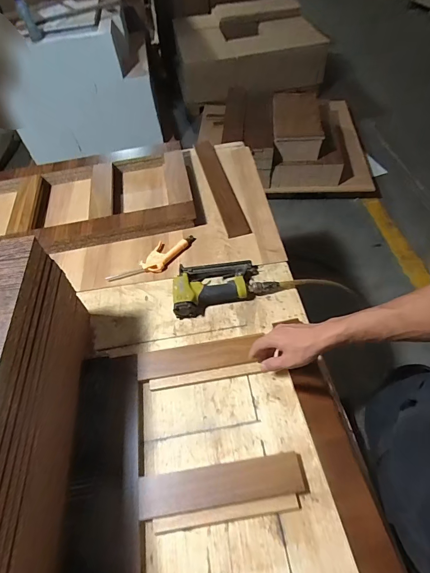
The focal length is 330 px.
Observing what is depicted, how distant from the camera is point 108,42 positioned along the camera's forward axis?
6.696ft

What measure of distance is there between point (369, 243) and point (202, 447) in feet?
6.05

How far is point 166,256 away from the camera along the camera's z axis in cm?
85.3

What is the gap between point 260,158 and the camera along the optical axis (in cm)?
202.9

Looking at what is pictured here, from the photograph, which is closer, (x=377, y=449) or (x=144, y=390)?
(x=377, y=449)

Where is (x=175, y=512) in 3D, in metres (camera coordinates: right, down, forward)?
(-0.063, 0.362, 0.529)

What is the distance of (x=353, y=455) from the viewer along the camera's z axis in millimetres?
562

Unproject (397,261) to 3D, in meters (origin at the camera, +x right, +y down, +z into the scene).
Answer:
(1.089, -0.152, 1.969)

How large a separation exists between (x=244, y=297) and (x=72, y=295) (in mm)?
376

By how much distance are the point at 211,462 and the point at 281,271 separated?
0.46 meters

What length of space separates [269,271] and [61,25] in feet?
7.06

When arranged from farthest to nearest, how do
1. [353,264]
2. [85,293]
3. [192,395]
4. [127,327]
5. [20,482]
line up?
[353,264] > [85,293] > [127,327] > [192,395] > [20,482]

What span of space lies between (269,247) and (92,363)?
0.52 metres

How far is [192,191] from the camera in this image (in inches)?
41.07

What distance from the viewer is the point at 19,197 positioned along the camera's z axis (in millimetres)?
1059

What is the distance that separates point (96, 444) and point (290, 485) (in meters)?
0.35

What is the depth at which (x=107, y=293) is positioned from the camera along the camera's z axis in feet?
2.73

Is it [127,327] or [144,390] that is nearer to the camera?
[144,390]

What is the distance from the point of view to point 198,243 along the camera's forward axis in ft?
3.00

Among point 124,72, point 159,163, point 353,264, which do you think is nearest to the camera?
point 159,163

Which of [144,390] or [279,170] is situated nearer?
[144,390]

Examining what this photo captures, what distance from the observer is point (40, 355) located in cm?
56.1

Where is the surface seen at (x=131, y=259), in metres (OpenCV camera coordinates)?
(-0.232, -0.076, 0.918)
